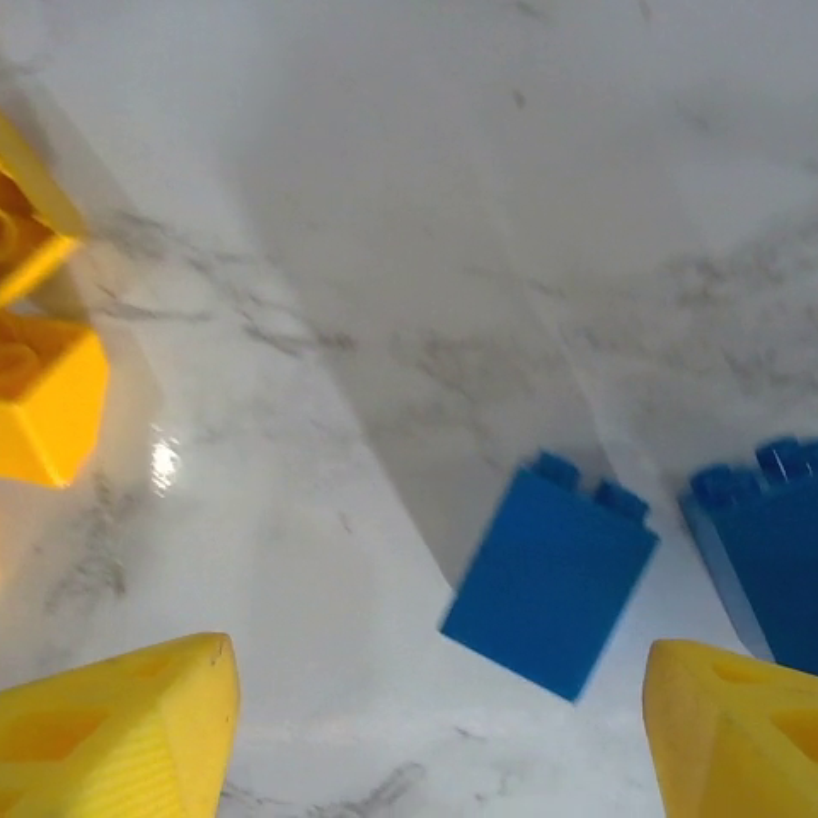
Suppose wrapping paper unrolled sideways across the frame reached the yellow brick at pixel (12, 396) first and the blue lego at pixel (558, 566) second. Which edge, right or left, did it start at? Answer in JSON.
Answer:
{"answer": "left"}
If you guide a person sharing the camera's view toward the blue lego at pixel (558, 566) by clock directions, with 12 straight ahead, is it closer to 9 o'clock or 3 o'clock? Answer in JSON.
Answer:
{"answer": "3 o'clock"}
